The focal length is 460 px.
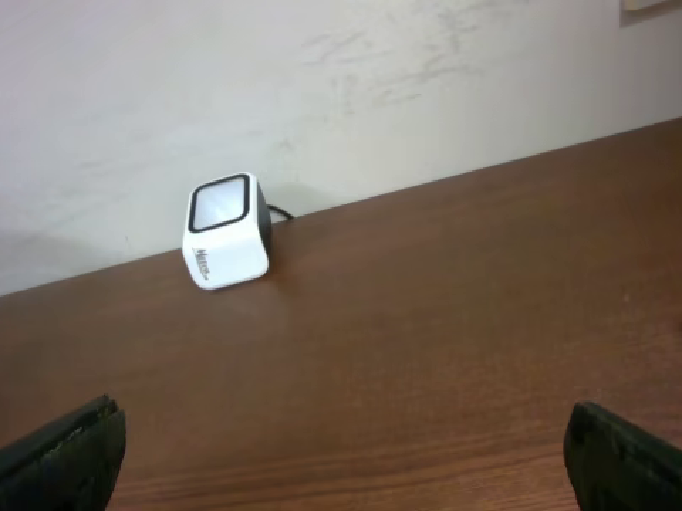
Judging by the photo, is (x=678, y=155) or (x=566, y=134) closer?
(x=678, y=155)

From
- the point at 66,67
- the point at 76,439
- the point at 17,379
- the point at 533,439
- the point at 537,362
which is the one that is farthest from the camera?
the point at 66,67

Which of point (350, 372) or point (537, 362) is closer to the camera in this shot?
point (537, 362)

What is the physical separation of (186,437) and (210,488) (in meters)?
0.055

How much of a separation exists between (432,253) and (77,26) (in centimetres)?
48.1

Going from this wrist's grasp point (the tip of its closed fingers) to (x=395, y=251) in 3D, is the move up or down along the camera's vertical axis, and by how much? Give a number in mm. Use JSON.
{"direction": "up", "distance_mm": 38}

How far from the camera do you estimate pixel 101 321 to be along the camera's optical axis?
21.12 inches

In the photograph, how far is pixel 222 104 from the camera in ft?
1.877

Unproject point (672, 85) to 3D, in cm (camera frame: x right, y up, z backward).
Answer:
(41.1, 21.0, -56.3)

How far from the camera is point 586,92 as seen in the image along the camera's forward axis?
1.862ft

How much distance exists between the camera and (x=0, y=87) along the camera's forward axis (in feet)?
1.840

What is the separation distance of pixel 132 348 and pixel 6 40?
1.304 ft

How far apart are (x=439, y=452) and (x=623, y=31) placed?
1.753ft

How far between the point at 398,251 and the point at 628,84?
14.54 inches

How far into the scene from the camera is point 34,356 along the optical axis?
0.509 m

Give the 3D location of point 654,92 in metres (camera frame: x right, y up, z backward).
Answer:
(0.391, 0.203, -0.568)

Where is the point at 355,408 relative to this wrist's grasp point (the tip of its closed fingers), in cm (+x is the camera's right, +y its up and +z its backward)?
(1.0, -7.2, -22.6)

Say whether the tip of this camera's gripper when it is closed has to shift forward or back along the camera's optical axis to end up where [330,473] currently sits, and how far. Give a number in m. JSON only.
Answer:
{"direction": "forward", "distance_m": 0.188}

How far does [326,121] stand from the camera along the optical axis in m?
0.583

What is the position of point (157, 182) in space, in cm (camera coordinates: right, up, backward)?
(-24.8, 9.9, -62.1)

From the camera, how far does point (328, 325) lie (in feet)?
1.346

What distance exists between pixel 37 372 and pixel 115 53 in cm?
37.2

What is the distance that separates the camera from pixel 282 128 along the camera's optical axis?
0.587m

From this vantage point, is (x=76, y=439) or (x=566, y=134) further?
(x=566, y=134)

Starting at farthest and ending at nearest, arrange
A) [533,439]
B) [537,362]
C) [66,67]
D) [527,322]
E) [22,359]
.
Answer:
[66,67]
[22,359]
[527,322]
[537,362]
[533,439]

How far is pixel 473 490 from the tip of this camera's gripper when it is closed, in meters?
0.194

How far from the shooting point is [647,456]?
0.070 m
